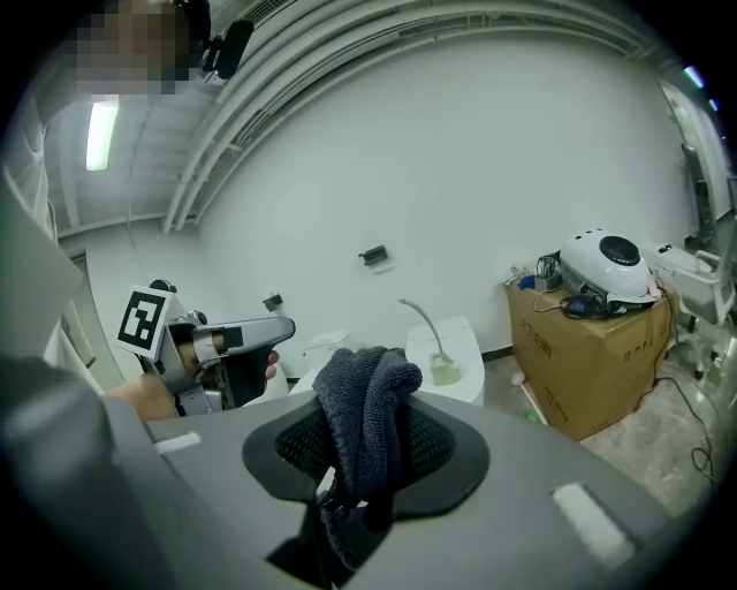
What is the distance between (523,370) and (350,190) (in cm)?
179.3

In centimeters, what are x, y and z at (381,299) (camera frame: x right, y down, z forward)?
(10.3, -1.1, 135.2)

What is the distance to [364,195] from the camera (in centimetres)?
112.1

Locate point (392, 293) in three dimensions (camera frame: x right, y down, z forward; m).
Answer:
(0.179, -0.054, 1.309)

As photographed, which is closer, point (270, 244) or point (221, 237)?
point (270, 244)

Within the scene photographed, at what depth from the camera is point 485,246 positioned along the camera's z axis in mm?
991

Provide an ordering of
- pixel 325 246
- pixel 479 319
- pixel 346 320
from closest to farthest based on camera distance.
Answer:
pixel 479 319
pixel 325 246
pixel 346 320

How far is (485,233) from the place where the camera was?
0.96m

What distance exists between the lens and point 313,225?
1310mm

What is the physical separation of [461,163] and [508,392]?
1522mm

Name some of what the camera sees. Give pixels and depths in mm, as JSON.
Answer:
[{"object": "cloth", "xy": [363, 399], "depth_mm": 84}]

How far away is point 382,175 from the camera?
3.404ft

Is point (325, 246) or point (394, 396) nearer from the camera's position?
point (394, 396)

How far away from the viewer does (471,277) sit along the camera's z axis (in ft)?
3.58

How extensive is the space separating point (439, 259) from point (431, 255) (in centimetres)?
6.4

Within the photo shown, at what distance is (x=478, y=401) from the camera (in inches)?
21.67

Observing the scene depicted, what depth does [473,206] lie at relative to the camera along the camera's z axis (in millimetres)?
933

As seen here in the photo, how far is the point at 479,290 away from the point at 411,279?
494 millimetres
